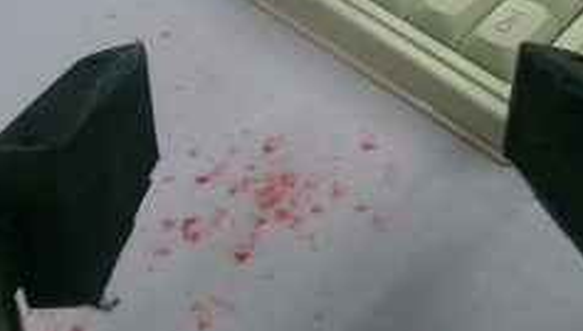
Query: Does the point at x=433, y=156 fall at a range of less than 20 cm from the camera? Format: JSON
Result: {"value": true}
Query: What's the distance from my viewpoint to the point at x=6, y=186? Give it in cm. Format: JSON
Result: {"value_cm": 7.6}
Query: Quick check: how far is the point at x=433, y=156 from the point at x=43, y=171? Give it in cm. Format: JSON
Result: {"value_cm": 11.4}
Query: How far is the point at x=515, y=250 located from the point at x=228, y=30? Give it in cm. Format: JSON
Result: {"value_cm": 13.0}
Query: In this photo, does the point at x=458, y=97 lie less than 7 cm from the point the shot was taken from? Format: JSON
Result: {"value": false}
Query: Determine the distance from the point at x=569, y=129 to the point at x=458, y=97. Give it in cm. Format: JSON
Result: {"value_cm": 5.8}
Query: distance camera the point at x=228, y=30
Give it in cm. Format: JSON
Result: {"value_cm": 20.7}
